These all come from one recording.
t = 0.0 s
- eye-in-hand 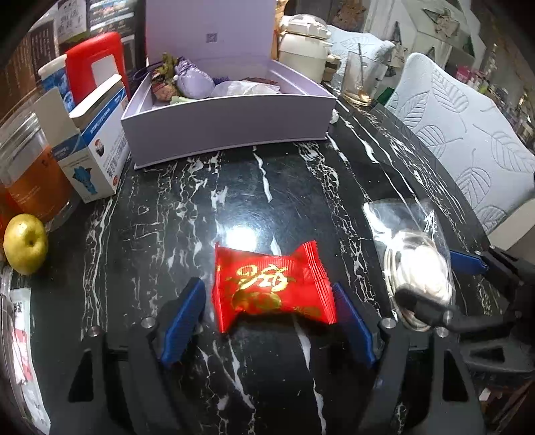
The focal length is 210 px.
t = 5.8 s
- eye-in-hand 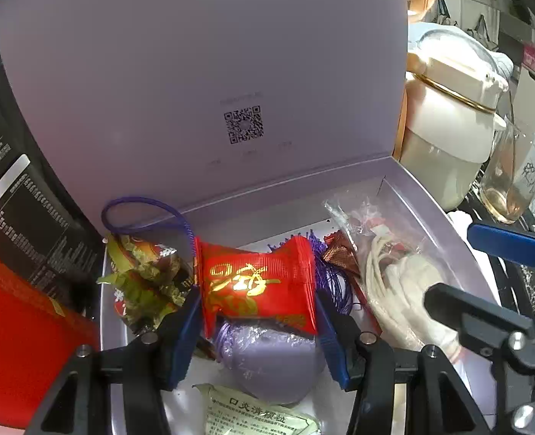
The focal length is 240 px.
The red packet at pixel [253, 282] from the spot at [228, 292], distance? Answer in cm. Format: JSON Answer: {"answer_cm": 1.1}
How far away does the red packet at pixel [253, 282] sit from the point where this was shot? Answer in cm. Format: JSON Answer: {"answer_cm": 9.3}
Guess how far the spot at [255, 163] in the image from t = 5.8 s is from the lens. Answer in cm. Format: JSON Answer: {"answer_cm": 13.3}
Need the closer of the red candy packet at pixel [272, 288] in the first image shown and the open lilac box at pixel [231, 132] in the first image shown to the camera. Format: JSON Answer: {"answer": "red candy packet"}
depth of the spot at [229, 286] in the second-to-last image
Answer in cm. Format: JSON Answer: {"answer_cm": 10.5}
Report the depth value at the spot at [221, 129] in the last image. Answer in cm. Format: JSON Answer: {"answer_cm": 11.2}
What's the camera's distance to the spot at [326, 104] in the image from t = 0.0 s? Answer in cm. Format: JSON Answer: {"answer_cm": 18.7}
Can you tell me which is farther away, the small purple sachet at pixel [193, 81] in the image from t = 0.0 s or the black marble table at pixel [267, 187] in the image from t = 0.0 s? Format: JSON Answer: {"answer": "small purple sachet"}
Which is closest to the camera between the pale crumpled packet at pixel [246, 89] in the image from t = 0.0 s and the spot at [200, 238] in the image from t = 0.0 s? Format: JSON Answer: {"answer": "spot at [200, 238] in the image from t = 0.0 s"}
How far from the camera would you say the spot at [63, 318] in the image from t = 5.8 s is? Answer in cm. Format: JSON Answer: {"answer_cm": 9.4}
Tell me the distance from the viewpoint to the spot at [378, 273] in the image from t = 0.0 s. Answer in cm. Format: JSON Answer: {"answer_cm": 13.8}
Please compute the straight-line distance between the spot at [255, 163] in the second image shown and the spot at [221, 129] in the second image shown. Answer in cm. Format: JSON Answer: {"answer_cm": 3.1}
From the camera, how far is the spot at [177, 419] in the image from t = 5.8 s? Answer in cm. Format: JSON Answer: {"answer_cm": 10.2}
